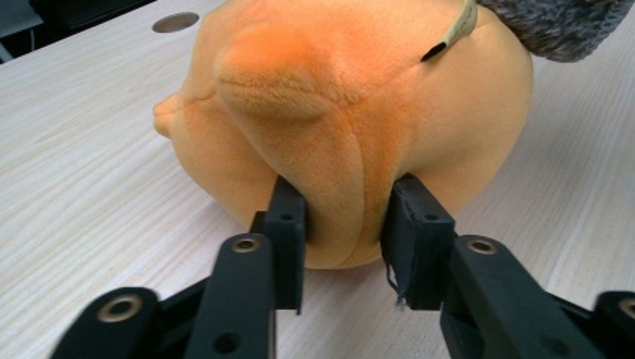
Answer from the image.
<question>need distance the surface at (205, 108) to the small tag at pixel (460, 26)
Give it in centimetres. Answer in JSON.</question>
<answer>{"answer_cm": 7.2}</answer>
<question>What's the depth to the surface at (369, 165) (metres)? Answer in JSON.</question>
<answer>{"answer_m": 0.084}</answer>
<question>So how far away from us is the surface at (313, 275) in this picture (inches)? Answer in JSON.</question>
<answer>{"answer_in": 5.6}</answer>
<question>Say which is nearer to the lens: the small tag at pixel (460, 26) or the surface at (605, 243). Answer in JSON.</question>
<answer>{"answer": "small tag at pixel (460, 26)"}</answer>
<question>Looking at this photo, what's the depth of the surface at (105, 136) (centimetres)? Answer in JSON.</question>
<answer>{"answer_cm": 22.2}</answer>
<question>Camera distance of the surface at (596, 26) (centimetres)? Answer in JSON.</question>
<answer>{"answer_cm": 11.0}</answer>
